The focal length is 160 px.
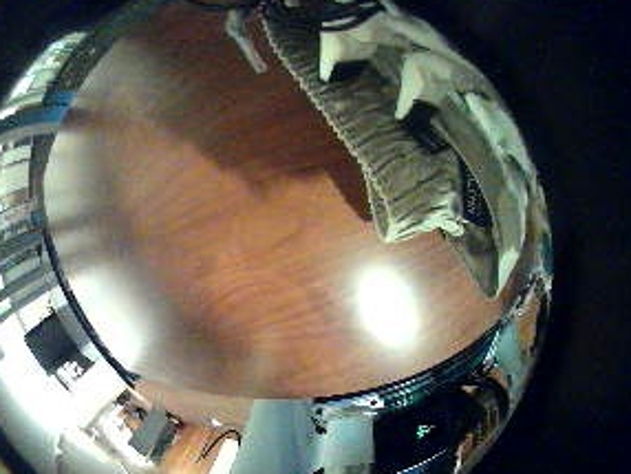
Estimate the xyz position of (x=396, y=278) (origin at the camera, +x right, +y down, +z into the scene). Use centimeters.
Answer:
(5.7, 2.6, 11.2)

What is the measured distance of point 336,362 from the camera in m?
0.13

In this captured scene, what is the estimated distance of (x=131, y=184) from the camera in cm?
7.9

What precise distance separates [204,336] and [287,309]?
0.309 ft

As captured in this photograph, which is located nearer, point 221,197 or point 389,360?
point 221,197

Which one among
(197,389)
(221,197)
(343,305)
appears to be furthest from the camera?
(197,389)

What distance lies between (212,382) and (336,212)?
0.809ft

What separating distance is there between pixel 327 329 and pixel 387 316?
47 millimetres

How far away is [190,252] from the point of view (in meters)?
0.10

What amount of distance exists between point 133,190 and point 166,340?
6.92 inches

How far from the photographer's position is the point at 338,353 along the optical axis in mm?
125

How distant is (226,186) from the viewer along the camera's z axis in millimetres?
91

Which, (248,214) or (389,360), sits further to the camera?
(389,360)

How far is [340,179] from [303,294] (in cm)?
7.6

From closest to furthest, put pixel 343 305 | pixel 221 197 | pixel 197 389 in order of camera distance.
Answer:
pixel 221 197, pixel 343 305, pixel 197 389

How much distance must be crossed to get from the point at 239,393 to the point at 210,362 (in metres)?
0.07

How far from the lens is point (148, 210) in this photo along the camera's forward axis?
8.6cm

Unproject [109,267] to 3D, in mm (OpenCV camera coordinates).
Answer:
(-234, 27, 90)

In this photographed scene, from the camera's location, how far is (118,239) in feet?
0.28

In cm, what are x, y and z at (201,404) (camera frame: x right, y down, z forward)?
(-79.5, 137.1, 67.7)

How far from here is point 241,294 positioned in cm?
10.7

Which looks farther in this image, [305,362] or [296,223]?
[305,362]

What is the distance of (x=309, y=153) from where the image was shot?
0.09m
